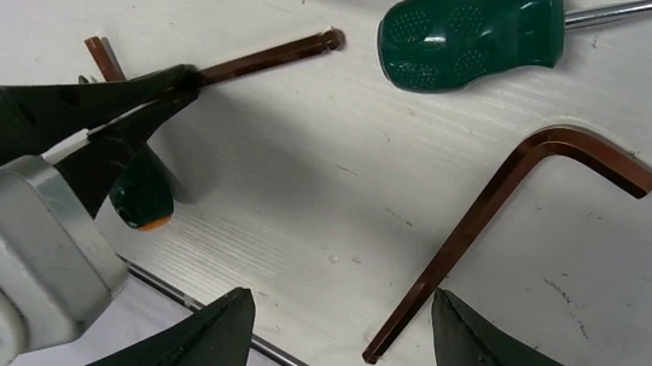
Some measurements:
to get centred horizontally in the frame, the green stubby screwdriver seen at [449, 36] needs to go left.
from the camera's view, the thin copper-brown hex key seen at [575, 143] is, relative to the green stubby screwdriver seen at [449, 36], on the right.
Vertical direction in the photo, the thin copper-brown hex key seen at [575, 143] to the green stubby screwdriver seen at [449, 36]: up.
